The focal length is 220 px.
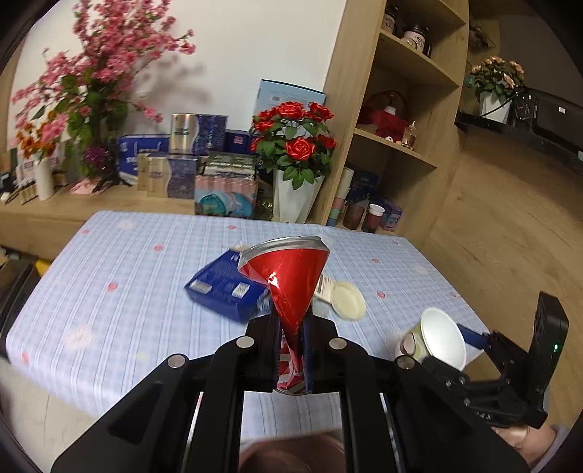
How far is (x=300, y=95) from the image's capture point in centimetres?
75.9

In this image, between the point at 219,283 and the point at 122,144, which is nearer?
the point at 219,283

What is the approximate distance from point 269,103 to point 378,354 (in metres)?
0.897

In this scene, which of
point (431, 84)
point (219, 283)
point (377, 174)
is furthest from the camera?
point (377, 174)

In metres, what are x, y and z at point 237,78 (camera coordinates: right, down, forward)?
(-0.223, -0.690, 0.745)

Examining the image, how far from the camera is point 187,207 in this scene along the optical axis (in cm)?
73.5

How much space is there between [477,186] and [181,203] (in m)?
1.142

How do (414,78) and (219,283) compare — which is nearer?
(219,283)

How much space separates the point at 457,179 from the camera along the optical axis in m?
0.728

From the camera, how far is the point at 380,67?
28.69 inches

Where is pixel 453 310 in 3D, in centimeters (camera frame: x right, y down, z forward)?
(48.4, 20.4, 51.4)

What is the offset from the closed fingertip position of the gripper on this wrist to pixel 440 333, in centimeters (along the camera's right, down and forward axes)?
(18.4, 7.7, 8.1)

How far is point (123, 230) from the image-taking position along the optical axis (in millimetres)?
495

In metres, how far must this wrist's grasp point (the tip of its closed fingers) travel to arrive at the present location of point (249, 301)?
0.234

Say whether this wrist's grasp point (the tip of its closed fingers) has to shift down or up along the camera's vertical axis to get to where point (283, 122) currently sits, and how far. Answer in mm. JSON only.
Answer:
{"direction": "up", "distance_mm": 375}

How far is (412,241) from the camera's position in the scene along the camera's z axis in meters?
0.891

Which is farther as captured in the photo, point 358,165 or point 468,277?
point 358,165

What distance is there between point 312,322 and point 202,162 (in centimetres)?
80.4

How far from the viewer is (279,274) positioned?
3.97 inches

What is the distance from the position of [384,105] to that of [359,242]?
64.6 centimetres

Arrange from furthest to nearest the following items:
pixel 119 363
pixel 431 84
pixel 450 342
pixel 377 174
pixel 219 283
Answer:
pixel 377 174
pixel 431 84
pixel 219 283
pixel 119 363
pixel 450 342

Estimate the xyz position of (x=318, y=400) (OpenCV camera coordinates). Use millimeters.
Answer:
(42, 237, 271)

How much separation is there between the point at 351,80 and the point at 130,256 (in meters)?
0.817

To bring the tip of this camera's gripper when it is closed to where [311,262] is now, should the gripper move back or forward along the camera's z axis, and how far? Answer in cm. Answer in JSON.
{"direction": "back", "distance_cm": 2.6}

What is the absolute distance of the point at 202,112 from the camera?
800 mm

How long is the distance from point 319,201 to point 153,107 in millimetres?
851

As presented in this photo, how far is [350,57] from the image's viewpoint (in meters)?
0.577
